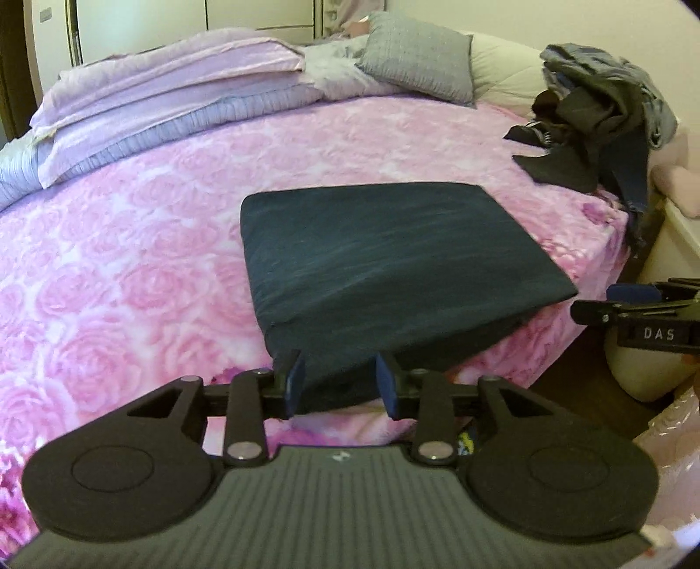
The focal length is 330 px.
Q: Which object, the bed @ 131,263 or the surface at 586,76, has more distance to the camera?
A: the surface at 586,76
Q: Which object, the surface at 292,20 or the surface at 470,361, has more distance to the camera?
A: the surface at 292,20
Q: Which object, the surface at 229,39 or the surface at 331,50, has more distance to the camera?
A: the surface at 331,50
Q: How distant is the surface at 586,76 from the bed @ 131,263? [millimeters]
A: about 965 mm
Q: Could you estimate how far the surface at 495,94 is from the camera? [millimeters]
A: about 960 mm
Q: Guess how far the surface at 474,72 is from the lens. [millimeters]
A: about 992 mm
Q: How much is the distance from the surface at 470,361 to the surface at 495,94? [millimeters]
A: about 1102 mm
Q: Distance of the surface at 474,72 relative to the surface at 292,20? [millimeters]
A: about 1609 mm
